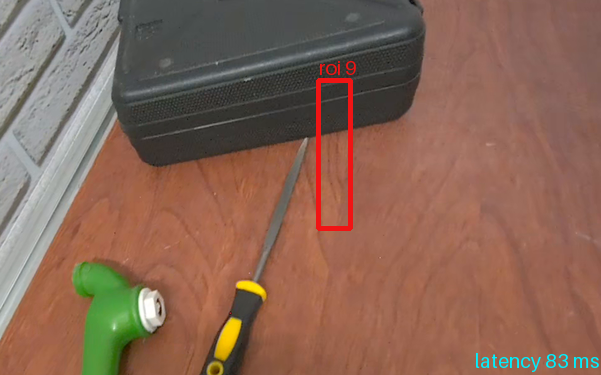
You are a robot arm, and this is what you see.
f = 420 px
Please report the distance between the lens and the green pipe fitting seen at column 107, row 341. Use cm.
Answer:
20.1 cm
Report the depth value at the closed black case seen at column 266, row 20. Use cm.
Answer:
27.9 cm
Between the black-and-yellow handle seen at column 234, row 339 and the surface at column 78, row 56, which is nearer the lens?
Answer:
the black-and-yellow handle seen at column 234, row 339
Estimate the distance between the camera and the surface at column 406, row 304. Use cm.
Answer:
23.0 cm
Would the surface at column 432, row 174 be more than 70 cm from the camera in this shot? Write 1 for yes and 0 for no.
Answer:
0
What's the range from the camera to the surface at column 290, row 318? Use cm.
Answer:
22.7 cm
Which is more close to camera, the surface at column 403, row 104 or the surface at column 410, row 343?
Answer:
the surface at column 410, row 343
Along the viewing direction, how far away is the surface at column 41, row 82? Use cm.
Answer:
36.2 cm
